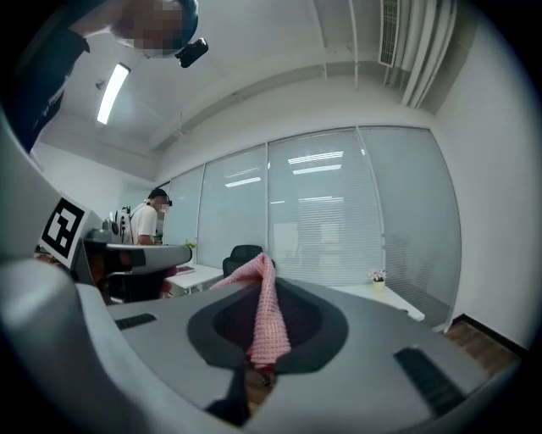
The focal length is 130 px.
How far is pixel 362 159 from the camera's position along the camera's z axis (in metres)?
1.016

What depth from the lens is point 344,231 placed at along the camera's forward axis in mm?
1007

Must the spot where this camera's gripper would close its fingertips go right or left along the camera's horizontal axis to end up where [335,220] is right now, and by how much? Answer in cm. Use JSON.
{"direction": "right", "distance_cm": 56.4}

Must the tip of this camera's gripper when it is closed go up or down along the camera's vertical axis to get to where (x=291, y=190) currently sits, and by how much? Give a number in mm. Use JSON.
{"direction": "up", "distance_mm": 297}

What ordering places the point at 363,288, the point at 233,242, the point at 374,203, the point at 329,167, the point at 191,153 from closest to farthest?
the point at 363,288 < the point at 374,203 < the point at 329,167 < the point at 233,242 < the point at 191,153

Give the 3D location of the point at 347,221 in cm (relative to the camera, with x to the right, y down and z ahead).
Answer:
(65.3, 5.6, 100.7)

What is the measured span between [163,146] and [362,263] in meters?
4.552

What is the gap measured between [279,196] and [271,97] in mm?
1607

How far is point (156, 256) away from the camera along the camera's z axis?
0.115 m

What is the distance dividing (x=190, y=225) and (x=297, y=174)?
64.88 inches

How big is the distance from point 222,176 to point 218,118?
1343 millimetres

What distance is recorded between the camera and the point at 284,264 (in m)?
1.157

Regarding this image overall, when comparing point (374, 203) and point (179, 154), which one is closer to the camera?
point (374, 203)

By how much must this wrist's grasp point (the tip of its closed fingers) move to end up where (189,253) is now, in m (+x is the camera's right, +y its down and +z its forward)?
(-0.106, 0.000, 0.047)

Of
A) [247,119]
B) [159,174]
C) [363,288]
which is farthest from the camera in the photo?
[159,174]

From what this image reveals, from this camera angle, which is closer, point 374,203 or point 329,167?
point 374,203

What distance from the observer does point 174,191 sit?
2.037 metres

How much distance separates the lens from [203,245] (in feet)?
5.070

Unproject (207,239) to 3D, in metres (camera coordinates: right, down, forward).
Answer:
(-0.824, 0.313, 1.531)

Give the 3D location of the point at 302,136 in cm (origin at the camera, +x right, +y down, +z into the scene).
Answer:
(34.3, -87.1, 127.3)

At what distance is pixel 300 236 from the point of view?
1.141m

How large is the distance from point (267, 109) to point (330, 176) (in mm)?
1354

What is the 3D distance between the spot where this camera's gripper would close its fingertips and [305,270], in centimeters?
111.4

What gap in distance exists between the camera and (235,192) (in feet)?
4.847

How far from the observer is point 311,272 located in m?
1.058

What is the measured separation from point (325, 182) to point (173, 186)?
103.67 inches

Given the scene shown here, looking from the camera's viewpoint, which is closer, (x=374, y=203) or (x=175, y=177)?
(x=374, y=203)
